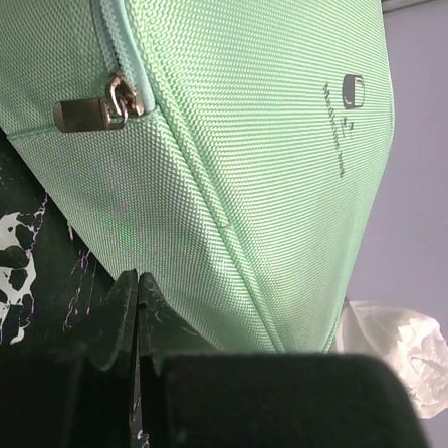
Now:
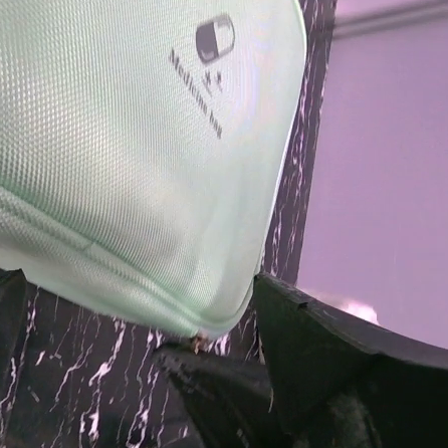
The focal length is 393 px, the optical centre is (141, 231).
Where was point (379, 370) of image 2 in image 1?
on the gripper
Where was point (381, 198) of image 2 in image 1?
[439, 191]
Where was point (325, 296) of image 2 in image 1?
[382, 308]
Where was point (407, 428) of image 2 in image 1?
on the gripper
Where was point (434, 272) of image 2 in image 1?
out of view
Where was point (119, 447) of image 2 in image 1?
out of view
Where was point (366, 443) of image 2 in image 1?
on the gripper
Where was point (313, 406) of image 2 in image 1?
on the gripper
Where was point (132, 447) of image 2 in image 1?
out of view
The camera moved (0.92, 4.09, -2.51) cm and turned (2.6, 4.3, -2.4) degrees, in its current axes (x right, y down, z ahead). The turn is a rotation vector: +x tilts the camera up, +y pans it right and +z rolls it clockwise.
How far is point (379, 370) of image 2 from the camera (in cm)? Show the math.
In image 1: it moves with the camera, so can't triangulate
Depth ≈ 7.0 cm
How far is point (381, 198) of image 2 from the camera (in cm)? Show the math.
In image 1: (439, 191)
Lens distortion: too large to triangulate
Depth ≈ 65.4 cm
